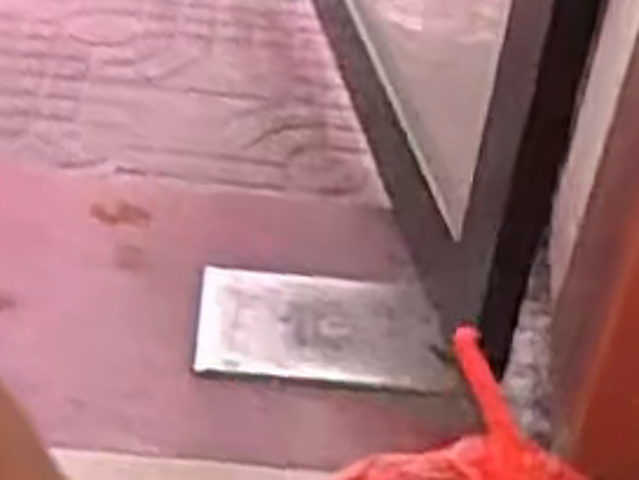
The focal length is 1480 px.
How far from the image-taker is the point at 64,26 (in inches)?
55.71

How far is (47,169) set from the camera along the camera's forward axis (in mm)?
1259

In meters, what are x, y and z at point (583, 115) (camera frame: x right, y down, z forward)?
(0.228, -0.107, 1.288)

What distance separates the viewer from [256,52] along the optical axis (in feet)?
4.603

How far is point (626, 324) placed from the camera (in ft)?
4.381

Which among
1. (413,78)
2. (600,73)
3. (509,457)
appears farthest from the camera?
(413,78)

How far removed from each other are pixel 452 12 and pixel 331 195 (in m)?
0.326

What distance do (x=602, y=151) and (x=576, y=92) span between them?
0.056 metres

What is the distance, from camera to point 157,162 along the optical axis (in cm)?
131.1

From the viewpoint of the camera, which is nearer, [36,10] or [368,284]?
[368,284]

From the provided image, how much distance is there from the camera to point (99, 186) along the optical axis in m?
1.213

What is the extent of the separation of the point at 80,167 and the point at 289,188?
179 mm

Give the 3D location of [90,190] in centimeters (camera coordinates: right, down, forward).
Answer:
(-18.7, -4.0, 121.2)

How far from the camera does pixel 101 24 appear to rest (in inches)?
55.01

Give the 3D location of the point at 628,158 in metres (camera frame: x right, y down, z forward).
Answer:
(0.267, -0.070, 1.286)

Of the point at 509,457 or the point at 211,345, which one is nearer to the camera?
the point at 509,457

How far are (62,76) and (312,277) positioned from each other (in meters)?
0.406

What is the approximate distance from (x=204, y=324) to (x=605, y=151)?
0.416 metres

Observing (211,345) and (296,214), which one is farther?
(296,214)

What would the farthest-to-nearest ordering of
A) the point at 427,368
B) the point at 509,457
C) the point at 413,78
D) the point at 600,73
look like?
the point at 413,78, the point at 600,73, the point at 427,368, the point at 509,457

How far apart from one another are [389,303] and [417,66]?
490 mm

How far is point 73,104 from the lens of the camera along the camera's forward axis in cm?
139.0
